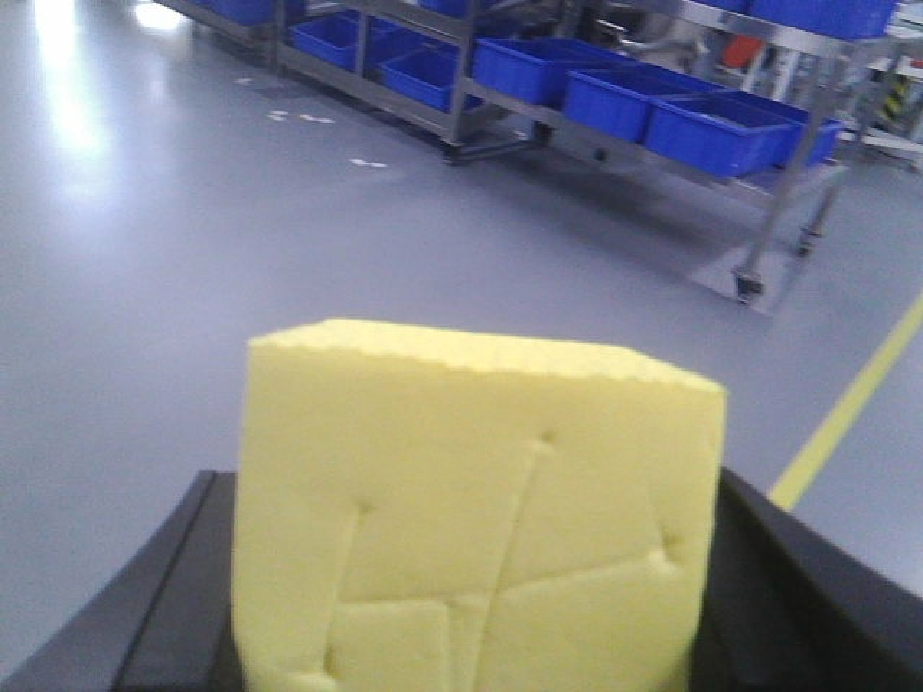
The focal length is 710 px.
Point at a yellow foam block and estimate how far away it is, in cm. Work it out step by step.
Pixel: (479, 447)
Endpoints: (236, 500), (712, 541)
Apparent span = √((712 − 236)² + (541 − 500)²) = 478 px
Real span ≈ 5.8 cm
Distance = focal length × real span / apparent span = 710 × 5.8 / 478 = 8.6 cm
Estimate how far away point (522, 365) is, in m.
0.08
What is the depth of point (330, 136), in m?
3.17
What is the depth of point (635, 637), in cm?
8.7
